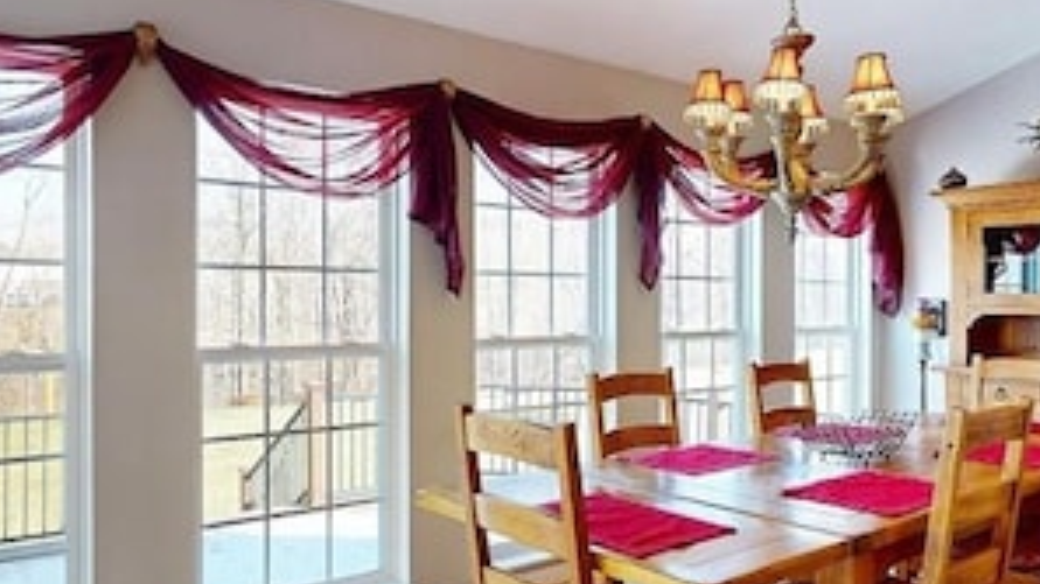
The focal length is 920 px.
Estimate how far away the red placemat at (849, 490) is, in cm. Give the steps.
Opposite edges: (790, 487), (928, 506)
Physical size ≈ 36.7 cm
Apparent size = √((928 - 790)² + (506 - 487)²) = 139 px
Distance from the camera = focal length × physical size / apparent size = 920 × 36.7 / 139 = 242.9 cm
